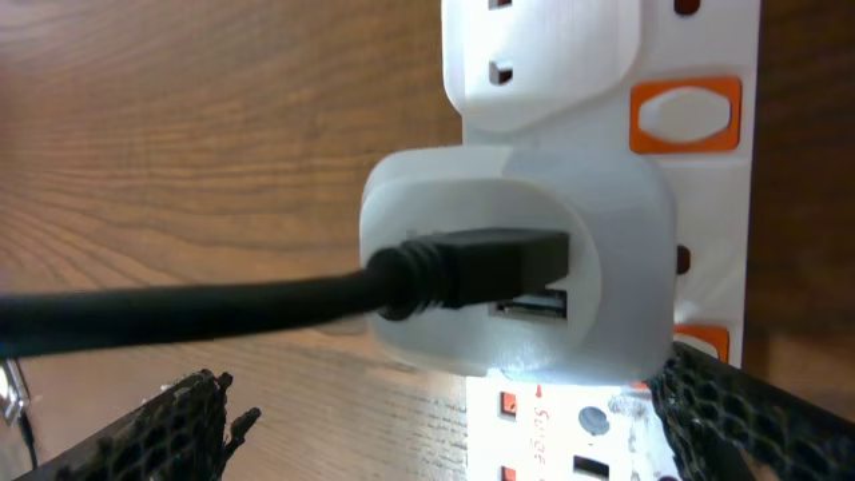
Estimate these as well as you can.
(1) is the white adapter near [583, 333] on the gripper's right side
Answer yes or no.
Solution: Yes
